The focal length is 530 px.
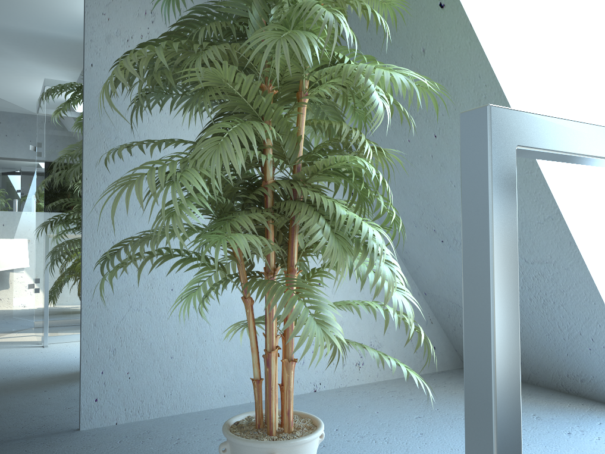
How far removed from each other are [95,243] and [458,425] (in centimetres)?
172

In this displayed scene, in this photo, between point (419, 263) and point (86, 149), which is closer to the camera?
point (86, 149)

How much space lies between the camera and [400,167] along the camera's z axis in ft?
8.45

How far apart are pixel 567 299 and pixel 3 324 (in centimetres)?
234

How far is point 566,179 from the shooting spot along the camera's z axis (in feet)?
6.76

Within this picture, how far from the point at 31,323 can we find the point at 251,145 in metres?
1.25

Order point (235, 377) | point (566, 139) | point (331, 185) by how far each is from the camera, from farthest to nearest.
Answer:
point (331, 185)
point (235, 377)
point (566, 139)

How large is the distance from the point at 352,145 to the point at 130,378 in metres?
1.55

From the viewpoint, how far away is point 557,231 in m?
2.11

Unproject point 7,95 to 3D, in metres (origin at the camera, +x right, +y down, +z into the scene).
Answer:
(-1.18, -0.53, 2.11)

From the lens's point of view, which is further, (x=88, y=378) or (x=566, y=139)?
(x=88, y=378)

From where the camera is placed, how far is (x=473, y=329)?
39cm

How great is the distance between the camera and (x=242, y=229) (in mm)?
1522

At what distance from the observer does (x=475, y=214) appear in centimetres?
39

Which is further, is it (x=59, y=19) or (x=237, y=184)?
(x=59, y=19)

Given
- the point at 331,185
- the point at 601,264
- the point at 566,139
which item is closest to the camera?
the point at 566,139

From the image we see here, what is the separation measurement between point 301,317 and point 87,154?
1466mm

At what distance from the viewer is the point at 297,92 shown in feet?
4.84

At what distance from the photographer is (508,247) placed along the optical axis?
39 cm

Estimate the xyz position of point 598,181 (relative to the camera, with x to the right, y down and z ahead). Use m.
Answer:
(1.22, -0.19, 2.17)

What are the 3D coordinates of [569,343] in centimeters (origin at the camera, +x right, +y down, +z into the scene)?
(125, 55, 247)

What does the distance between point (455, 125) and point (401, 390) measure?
1.43m

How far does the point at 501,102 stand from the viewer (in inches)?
76.0
